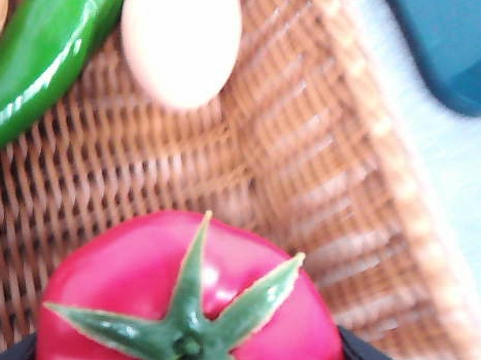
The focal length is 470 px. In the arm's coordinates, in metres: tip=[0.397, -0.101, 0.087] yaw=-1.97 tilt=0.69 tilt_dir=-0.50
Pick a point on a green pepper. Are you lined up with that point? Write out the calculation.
Green pepper: at (8, 85)
Spot straight below the gripper: (193, 342)
Error right in the image ≈ -0.061 m
Error up in the image ≈ 0.088 m
Image right, in the arm's axes = (cos(yaw), sin(yaw)) = (cos(-1.97), sin(-1.97)) = (-0.389, -0.921)
Image up, in the arm's axes = (-sin(yaw), cos(yaw)) = (0.921, -0.389)
Move = error right · image right + error up · image up = -0.061 · (-0.389, -0.921) + 0.088 · (0.921, -0.389) = (0.105, 0.022) m
Target = tip + move = (0.397, -0.101) + (0.105, 0.022) = (0.502, -0.079) m
Length of the move = √(0.105² + 0.022²) = 0.107 m
Lined up (within 0.02 m)? 0.107 ≥ 0.02, so no
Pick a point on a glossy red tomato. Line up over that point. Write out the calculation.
Glossy red tomato: at (193, 353)
Spot straight below the gripper: (193, 342)
Error right in the image ≈ -0.001 m
Error up in the image ≈ -0.005 m
Image right, in the arm's axes = (cos(yaw), sin(yaw)) = (cos(-1.97), sin(-1.97)) = (-0.389, -0.921)
Image up, in the arm's axes = (-sin(yaw), cos(yaw)) = (0.921, -0.389)
Move = error right · image right + error up · image up = -0.001 · (-0.389, -0.921) + (-0.005) · (0.921, -0.389) = (-0.004, 0.003) m
Target = tip + move = (0.397, -0.101) + (-0.004, 0.003) = (0.393, -0.098) m
Length of the move = √((-0.004)² + 0.003²) = 0.005 m
Lined up before moving (within 0.02 m)? 0.005 < 0.02, so yes
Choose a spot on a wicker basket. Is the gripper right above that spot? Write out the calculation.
Wicker basket: at (163, 158)
Spot straight below the gripper: (193, 342)
Error right in the image ≈ -0.008 m
Error up in the image ≈ 0.077 m
Image right, in the arm's axes = (cos(yaw), sin(yaw)) = (cos(-1.97), sin(-1.97)) = (-0.389, -0.921)
Image up, in the arm's axes = (-sin(yaw), cos(yaw)) = (0.921, -0.389)
Move = error right · image right + error up · image up = -0.008 · (-0.389, -0.921) + 0.077 · (0.921, -0.389) = (0.074, -0.023) m
Target = tip + move = (0.397, -0.101) + (0.074, -0.023) = (0.471, -0.124) m
Length of the move = √(0.074² + (-0.023)²) = 0.077 m
Lined up (within 0.02 m)? 0.077 ≥ 0.02, so no
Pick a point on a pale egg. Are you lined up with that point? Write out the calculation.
Pale egg: at (181, 34)
Spot straight below the gripper: (193, 342)
Error right in the image ≈ -0.002 m
Error up in the image ≈ 0.105 m
Image right, in the arm's axes = (cos(yaw), sin(yaw)) = (cos(-1.97), sin(-1.97)) = (-0.389, -0.921)
Image up, in the arm's axes = (-sin(yaw), cos(yaw)) = (0.921, -0.389)
Move = error right · image right + error up · image up = -0.002 · (-0.389, -0.921) + 0.105 · (0.921, -0.389) = (0.097, -0.039) m
Target = tip + move = (0.397, -0.101) + (0.097, -0.039) = (0.494, -0.140) m
Length of the move = √(0.097² + (-0.039)²) = 0.105 m
Lined up (within 0.02 m)? 0.105 ≥ 0.02, so no
